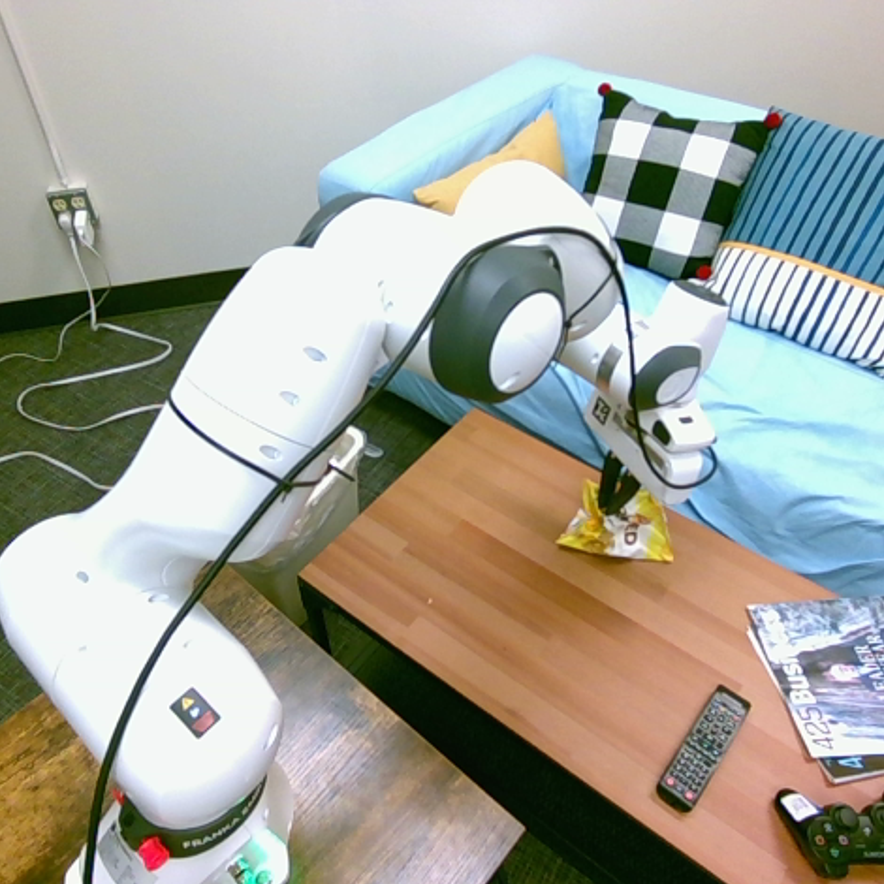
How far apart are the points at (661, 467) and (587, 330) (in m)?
0.34
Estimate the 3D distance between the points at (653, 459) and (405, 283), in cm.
56.1
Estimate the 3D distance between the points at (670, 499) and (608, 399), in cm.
17.1
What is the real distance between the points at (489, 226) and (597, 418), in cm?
55.5
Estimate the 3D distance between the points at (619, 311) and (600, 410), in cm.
21.5
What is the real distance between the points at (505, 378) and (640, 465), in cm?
54.4
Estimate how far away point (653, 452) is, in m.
0.93
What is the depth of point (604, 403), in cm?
101.5
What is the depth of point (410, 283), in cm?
47.5
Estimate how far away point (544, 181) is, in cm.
53.0
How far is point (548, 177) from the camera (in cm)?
53.3
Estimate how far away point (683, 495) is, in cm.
91.0
